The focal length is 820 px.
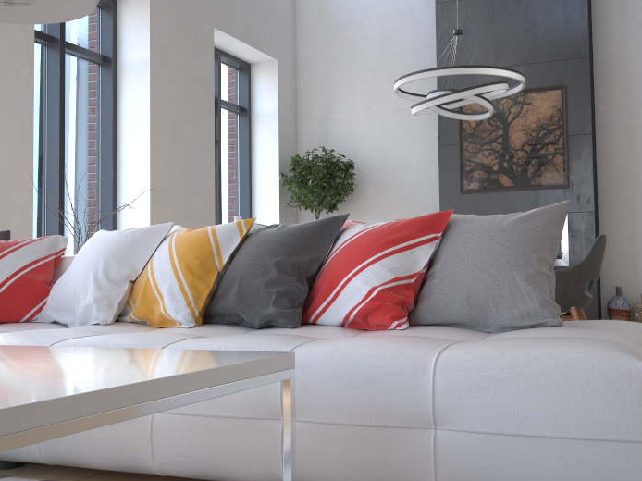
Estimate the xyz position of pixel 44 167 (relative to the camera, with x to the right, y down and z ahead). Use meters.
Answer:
(-2.12, -0.56, 6.34)

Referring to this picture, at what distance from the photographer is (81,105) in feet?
22.1

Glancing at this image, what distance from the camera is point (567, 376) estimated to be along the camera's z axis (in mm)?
1860

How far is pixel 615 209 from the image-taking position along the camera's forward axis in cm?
785

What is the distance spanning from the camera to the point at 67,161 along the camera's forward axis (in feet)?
21.6

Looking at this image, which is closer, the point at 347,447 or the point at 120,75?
the point at 347,447

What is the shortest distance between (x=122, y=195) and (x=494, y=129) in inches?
143

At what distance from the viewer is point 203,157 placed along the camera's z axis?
7522mm

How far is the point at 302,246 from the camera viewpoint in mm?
2927

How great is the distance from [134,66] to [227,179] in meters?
2.15

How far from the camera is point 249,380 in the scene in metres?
1.55

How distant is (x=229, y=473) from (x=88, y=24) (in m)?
5.49

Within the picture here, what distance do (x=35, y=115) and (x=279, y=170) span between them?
3150 millimetres

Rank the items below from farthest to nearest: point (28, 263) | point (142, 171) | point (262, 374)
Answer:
point (142, 171)
point (28, 263)
point (262, 374)

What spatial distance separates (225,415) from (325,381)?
0.31 metres

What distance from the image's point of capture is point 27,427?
1.04m

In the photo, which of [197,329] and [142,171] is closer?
[197,329]

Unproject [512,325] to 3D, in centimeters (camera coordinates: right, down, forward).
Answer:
(60, 27, 257)

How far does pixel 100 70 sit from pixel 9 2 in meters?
4.32

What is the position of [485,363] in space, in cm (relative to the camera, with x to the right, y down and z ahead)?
(39, 29, 195)

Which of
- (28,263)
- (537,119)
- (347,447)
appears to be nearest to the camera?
(347,447)

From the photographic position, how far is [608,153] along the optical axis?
7901 mm

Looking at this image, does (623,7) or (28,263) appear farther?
(623,7)
